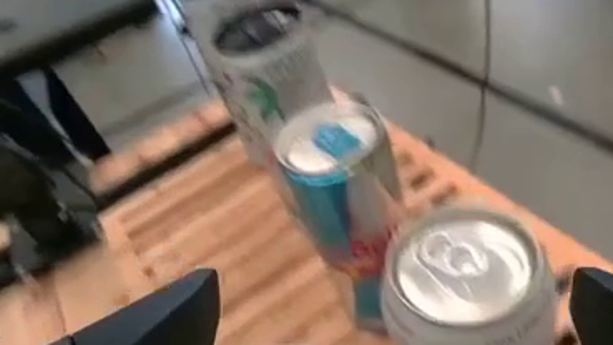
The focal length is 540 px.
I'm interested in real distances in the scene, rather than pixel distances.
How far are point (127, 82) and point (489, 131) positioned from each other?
2035 mm

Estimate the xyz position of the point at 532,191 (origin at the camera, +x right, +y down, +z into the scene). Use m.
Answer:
(0.708, 0.060, 1.629)

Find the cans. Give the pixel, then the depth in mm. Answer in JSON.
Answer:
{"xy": [464, 292], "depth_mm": 184}

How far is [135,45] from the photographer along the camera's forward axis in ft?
11.24

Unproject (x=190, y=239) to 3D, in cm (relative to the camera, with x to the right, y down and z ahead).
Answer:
(-9.2, 5.5, 44.2)

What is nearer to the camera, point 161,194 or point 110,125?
point 161,194

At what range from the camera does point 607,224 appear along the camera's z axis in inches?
57.78

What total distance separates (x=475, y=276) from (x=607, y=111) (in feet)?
6.21

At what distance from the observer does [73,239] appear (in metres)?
0.75

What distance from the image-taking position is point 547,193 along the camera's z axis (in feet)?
5.28

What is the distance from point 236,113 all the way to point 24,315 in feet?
1.68

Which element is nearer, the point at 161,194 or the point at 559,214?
the point at 161,194

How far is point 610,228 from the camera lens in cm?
145.5

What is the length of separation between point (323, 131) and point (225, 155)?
27.0 centimetres

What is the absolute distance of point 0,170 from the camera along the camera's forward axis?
2.192 ft

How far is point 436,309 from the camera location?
0.601ft

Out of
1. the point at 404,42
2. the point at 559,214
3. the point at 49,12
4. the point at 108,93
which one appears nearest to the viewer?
the point at 49,12

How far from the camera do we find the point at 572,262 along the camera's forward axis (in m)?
0.32
